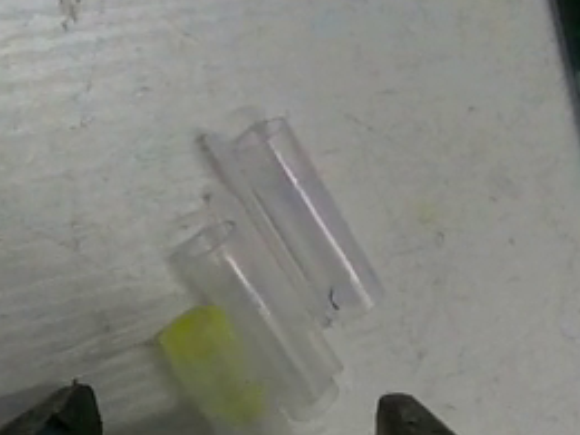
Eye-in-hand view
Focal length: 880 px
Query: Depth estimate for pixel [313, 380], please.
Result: Roughly 17.2 cm
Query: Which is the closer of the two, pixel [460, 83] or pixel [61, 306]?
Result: Pixel [61, 306]
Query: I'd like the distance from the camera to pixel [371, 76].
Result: Roughly 17.7 cm
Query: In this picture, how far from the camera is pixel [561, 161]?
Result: Roughly 20.7 cm
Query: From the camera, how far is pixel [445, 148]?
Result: Roughly 18.8 cm
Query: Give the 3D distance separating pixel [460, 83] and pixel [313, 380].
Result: Roughly 7.0 cm
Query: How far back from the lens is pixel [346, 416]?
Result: Roughly 17.9 cm
